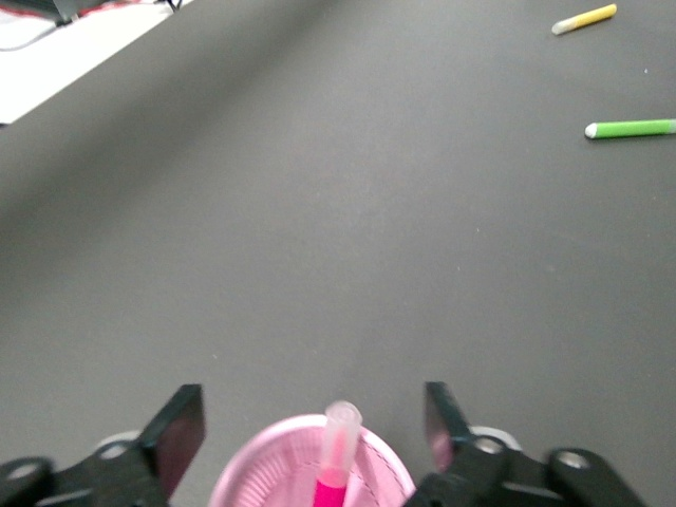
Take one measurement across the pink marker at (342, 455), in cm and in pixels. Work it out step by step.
Actual size ≈ 1.5 cm
Opposite edges: (321, 452), (354, 457)
Size in the image = √((354 − 321)² + (457 − 452)²) = 33 px
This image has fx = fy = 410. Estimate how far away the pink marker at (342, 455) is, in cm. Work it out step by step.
Distance = focal length × actual size ÷ size in the image = 410 × 1.5 ÷ 33 = 18.6 cm
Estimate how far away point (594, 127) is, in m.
0.460
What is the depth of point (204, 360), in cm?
30.3
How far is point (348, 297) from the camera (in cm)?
33.8
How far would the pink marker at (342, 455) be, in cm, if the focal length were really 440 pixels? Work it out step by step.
Distance = focal length × actual size ÷ size in the image = 440 × 1.5 ÷ 33 = 20.0 cm
